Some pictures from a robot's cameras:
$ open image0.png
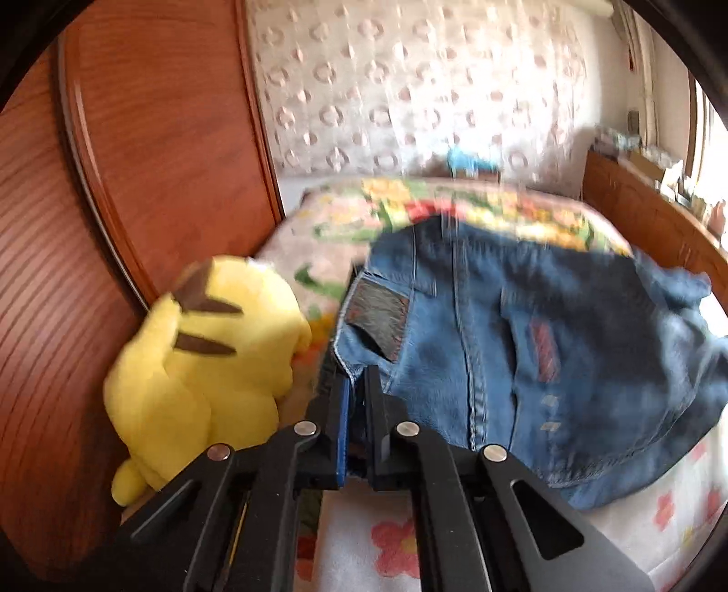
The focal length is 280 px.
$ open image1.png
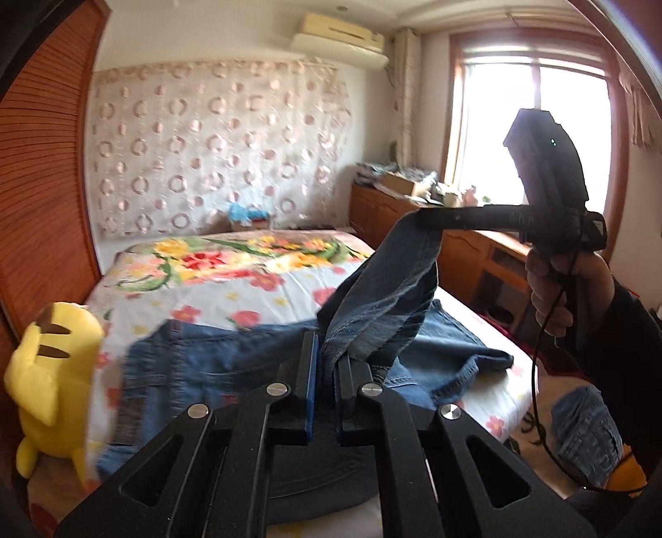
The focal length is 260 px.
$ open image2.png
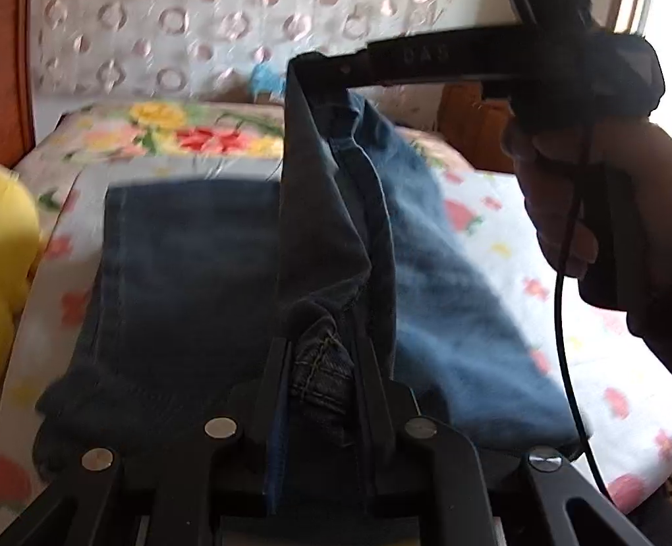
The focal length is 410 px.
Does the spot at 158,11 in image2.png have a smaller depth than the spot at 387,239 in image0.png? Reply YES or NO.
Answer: NO
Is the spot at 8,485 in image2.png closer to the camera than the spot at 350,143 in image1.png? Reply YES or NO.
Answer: YES
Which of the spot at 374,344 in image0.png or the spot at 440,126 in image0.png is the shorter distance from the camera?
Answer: The spot at 374,344 in image0.png
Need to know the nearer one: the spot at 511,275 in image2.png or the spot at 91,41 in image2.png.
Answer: The spot at 511,275 in image2.png
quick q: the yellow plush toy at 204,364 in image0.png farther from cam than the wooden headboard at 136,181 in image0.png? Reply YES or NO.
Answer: NO
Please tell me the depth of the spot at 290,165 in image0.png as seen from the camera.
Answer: About 67.9 inches
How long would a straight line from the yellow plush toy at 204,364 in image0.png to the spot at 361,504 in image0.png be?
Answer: About 10.3 inches
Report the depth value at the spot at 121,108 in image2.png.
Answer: About 44.5 inches
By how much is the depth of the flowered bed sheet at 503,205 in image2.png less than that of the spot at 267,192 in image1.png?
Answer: 57.8 inches
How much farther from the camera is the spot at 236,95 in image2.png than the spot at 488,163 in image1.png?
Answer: 15.0 inches
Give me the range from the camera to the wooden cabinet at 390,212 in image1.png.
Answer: About 73.9 inches
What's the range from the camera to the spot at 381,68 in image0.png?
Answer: About 47.8 inches
